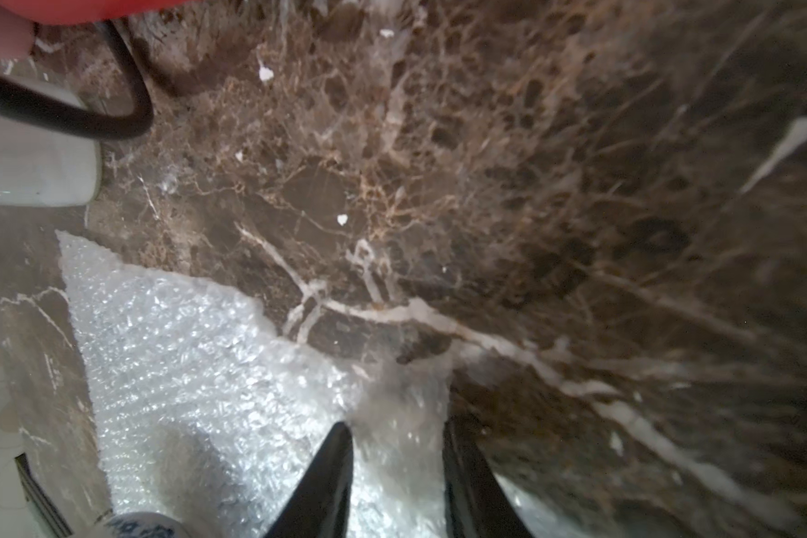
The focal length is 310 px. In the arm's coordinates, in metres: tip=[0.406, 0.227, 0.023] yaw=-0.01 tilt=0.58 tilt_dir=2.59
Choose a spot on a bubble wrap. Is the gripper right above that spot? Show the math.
Bubble wrap: pixel (219, 403)
Going straight down, the gripper lands at: (411, 418)
Gap right in the image ≈ -0.110 m
Gap up in the image ≈ -0.030 m (measured in the arm's xy plane; from this camera angle, the point appears above the landing spot)
Image right, in the arm's axes = (cos(yaw), sin(yaw)) = (cos(-0.01), sin(-0.01)) = (1.000, -0.010)
Image up, in the arm's axes = (-sin(yaw), cos(yaw)) = (0.010, 1.000)
Move = gap right · image right + gap up · image up = -0.110 · (1.000, -0.010) + (-0.030) · (0.010, 1.000) = (-0.110, -0.029) m
Target = tip + move = (0.406, 0.227) + (-0.110, -0.029) = (0.296, 0.198) m
Distance to move = √((-0.110)² + (-0.029)²) = 0.114 m
Lined up (within 0.02 m)? 0.114 ≥ 0.02, so no
